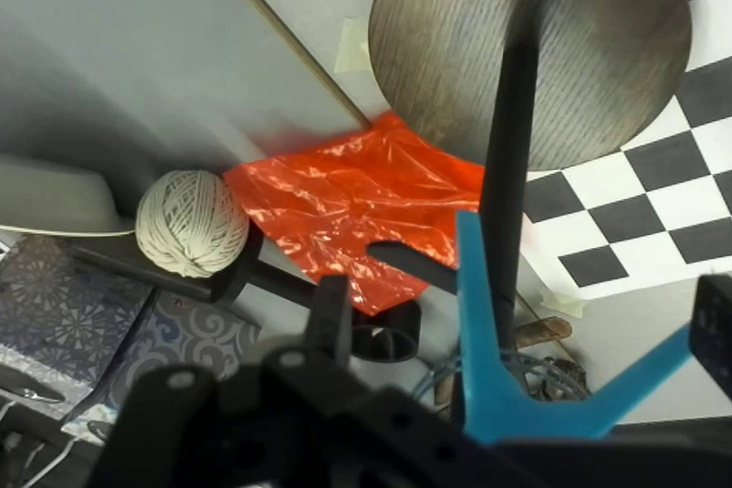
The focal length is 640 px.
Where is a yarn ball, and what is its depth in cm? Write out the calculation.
Location: (190, 222)
Edges: (158, 180), (219, 270)
Apparent size = √((219 - 158)² + (270 - 180)²) = 109 px
Physical size ≈ 7.6 cm
Distance from the camera = focal length × physical size / apparent size = 640 × 7.6 / 109 = 44.6 cm
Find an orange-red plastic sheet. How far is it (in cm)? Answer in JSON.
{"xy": [352, 193], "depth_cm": 42.7}
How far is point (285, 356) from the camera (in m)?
0.115
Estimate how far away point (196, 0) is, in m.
0.370
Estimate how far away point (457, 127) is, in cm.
37.9
